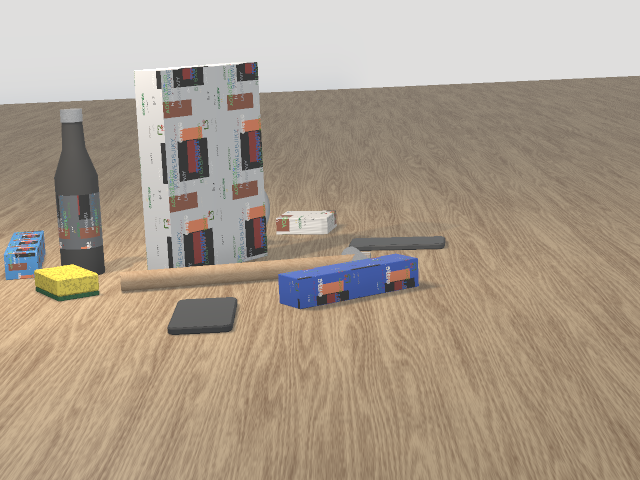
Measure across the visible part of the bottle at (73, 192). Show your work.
Physical span ≈ 5.8 cm
Endpoints: (55, 194), (98, 190)
Span in pixels = √((98 − 55)² + (194 − 190)²) = 43 px
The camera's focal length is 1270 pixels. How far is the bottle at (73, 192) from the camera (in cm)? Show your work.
Distance = focal length × physical span ÷ span in pixels = 1270 × 5.8 ÷ 43 = 171.3 cm
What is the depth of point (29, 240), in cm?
186.2
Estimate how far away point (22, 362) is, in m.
1.318
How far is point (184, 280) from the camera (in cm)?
165.2
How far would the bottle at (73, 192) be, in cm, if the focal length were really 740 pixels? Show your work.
Distance = focal length × physical span ÷ span in pixels = 740 × 5.8 ÷ 43 = 99.8 cm
